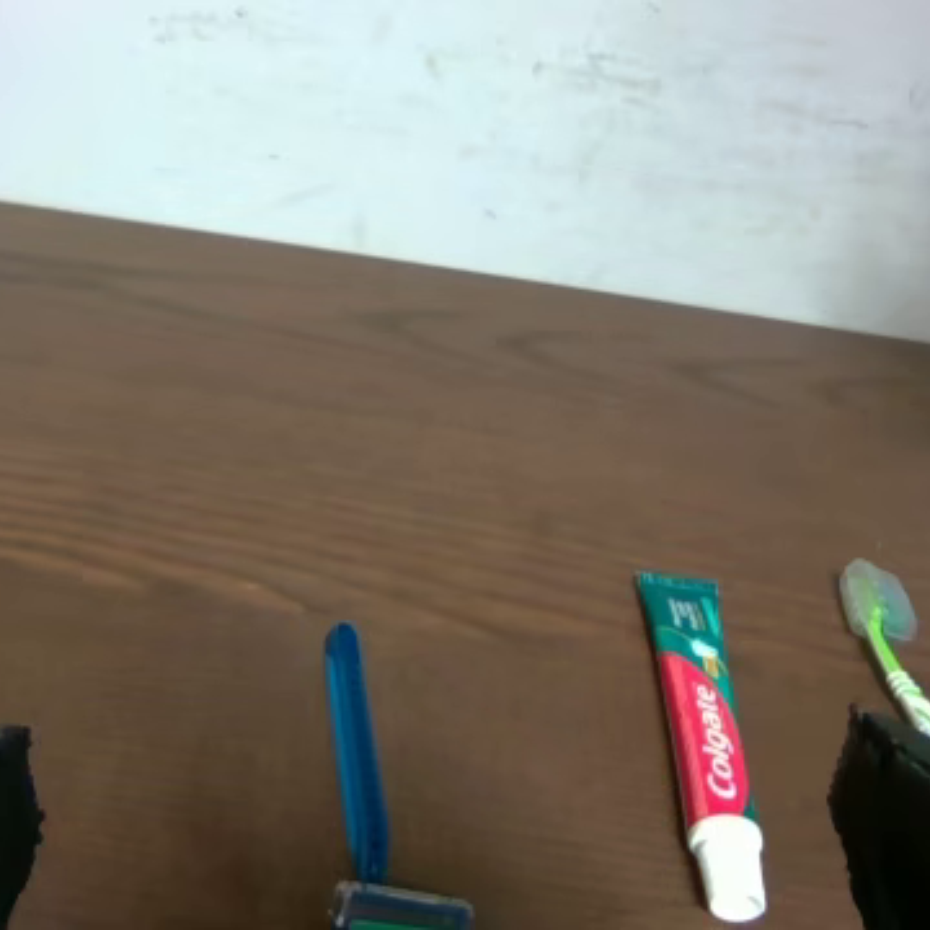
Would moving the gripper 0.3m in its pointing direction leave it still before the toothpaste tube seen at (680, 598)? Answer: No.
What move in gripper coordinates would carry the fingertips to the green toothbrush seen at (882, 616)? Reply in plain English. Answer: The hand-frame displacement from the fingertips to the green toothbrush seen at (882, 616) is 0.193m right, 0.136m down and 0.214m forward.
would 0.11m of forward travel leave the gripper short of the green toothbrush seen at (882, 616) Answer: Yes.
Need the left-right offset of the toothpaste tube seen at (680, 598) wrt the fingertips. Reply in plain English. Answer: I need to move sideways to line up with the toothpaste tube seen at (680, 598), and the move is 0.106m right.
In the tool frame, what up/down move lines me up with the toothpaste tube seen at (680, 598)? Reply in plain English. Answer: In the gripper frame, the vertical correction needed to align with the toothpaste tube seen at (680, 598) is 0.125m down.
